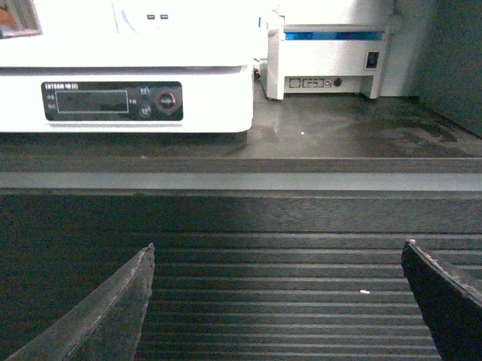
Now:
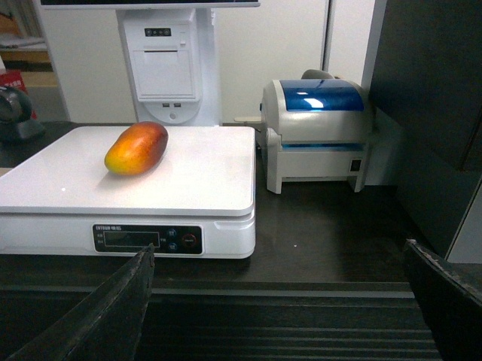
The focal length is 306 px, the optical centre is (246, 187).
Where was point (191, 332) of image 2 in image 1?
[173, 238]
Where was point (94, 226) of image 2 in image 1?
[43, 84]
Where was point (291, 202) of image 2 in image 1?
[295, 107]
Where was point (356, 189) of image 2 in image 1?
[372, 95]
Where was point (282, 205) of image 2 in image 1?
[285, 109]
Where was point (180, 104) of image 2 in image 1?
[166, 14]
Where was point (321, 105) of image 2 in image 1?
out of view
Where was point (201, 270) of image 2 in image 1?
[183, 150]
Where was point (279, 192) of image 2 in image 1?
[281, 97]
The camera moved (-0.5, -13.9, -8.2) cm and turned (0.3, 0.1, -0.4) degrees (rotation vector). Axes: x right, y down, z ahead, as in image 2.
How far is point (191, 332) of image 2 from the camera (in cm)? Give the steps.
Match in image 1: (173, 238)
Lens distortion: small
Corrected for the turn = (173, 238) rotated by (-0.3, -0.1, 0.4) degrees = (172, 239)
Parallax in y = 239 - 332 = -93 px
Pixels from centre = 239 - 187 = 52 px
Depth = (focal length * move down - pixels from centre * move ahead) / parallax = (306 * (-13.9) - 52 * (-8.2)) / (-93) = (-4253.4 - (-426.4)) / (-93) = -3827 / (-93) = 41.2 cm
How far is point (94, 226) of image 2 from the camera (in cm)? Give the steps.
Match in image 1: (43, 84)
Lens distortion: small
Corrected for the turn = (43, 84) rotated by (-0.3, -0.1, 0.4) degrees = (43, 84)
Parallax in y = 84 - 226 = -142 px
Pixels from centre = 84 - 187 = -103 px
Depth = (focal length * move down - pixels from centre * move ahead) / parallax = (306 * (-13.9) - (-103) * (-8.2)) / (-142) = (-4253.4 - 844.6) / (-142) = -5098 / (-142) = 35.9 cm
